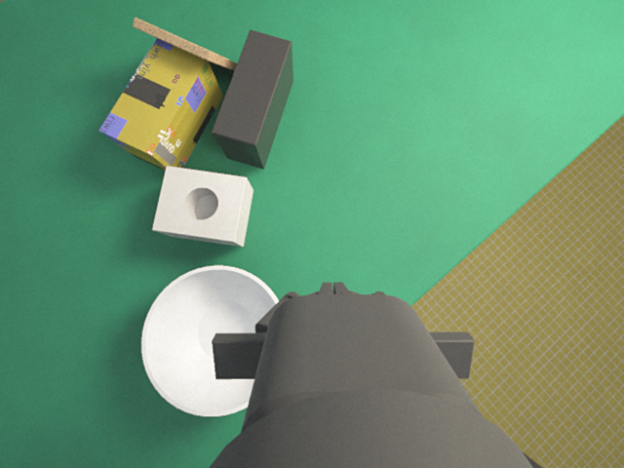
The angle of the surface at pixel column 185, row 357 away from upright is 46 degrees.
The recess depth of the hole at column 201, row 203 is 2cm.
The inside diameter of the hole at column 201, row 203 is 3cm.
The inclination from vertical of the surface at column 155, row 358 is 23 degrees.
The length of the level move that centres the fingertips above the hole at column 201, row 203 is 12cm.
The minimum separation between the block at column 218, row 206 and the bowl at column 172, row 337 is 2cm.
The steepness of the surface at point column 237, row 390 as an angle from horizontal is 54 degrees.
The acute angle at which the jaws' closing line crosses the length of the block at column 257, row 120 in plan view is 73 degrees.
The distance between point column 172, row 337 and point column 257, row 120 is 19cm.
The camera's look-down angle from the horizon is 81 degrees.
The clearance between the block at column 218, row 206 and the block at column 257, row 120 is 2cm.
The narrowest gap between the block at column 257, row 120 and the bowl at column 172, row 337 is 10cm.
